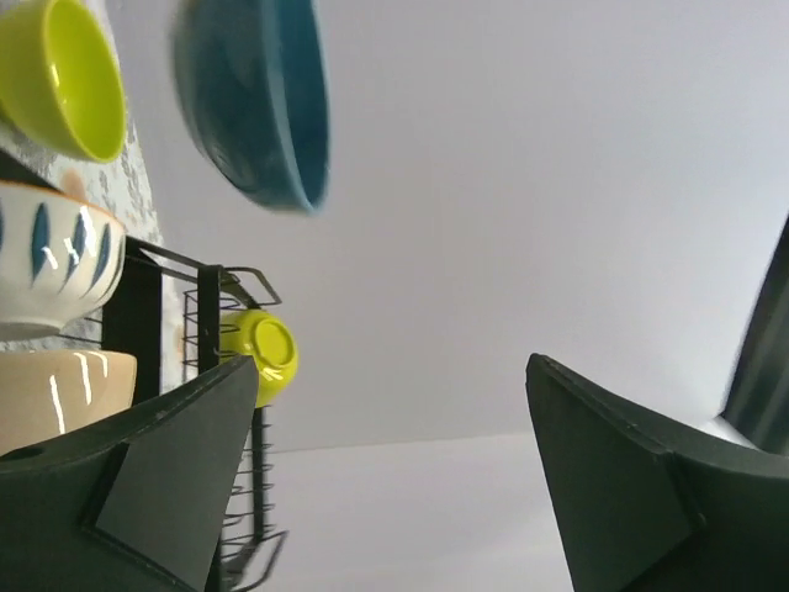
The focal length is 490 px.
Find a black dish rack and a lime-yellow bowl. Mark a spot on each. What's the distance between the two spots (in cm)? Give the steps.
Black dish rack: pixel (215, 290), depth: about 39.7 cm
Lime-yellow bowl: pixel (255, 333), depth: about 50.9 cm
Offset in the image plane: about 4.3 cm
Depth offset = 50.9 - 39.7 = 11.2 cm
Straight-line distance = sqrt(offset in the image plane^2 + depth offset^2) = sqrt(4.3^2 + 11.2^2) = 12.0 cm
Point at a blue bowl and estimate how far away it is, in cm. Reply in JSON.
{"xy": [248, 64], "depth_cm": 15.5}
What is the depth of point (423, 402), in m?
0.870
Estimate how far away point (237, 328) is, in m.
0.506
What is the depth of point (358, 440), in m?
0.896
